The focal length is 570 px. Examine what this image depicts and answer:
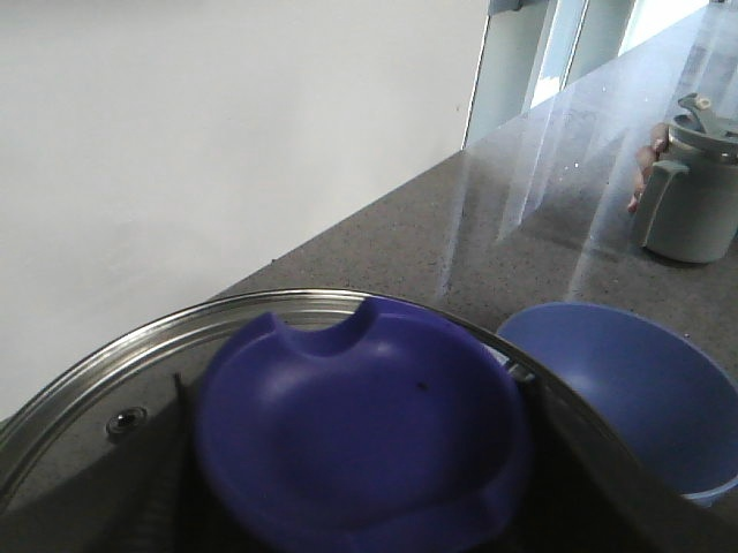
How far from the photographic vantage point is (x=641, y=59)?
1201 millimetres

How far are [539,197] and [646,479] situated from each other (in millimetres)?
618

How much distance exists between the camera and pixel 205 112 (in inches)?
15.13

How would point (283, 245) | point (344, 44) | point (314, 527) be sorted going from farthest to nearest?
point (283, 245)
point (344, 44)
point (314, 527)

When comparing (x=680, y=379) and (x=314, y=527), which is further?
(x=680, y=379)

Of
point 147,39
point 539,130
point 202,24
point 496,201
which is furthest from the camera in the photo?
point 539,130

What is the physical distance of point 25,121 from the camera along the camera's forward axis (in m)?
0.292

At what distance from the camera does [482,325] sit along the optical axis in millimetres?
469

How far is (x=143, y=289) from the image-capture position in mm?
395

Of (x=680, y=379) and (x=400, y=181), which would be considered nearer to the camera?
(x=680, y=379)

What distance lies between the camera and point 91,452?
6.06 inches

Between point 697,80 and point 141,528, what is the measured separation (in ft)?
4.205

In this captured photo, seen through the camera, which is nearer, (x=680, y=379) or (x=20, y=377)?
(x=20, y=377)

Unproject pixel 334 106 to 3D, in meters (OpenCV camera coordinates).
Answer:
(-0.031, -0.129, 0.500)

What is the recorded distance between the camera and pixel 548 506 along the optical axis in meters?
0.086

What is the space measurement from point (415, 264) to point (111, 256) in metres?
0.265

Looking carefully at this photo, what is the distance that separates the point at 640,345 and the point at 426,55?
36.1 centimetres

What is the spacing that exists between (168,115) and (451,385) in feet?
1.039

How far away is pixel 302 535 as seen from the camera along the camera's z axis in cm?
8.2

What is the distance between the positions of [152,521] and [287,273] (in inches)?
16.82

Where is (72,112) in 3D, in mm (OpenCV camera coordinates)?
(-161, -76, 310)

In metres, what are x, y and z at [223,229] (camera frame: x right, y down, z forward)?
(-0.114, -0.019, 0.441)

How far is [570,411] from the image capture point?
0.091 metres
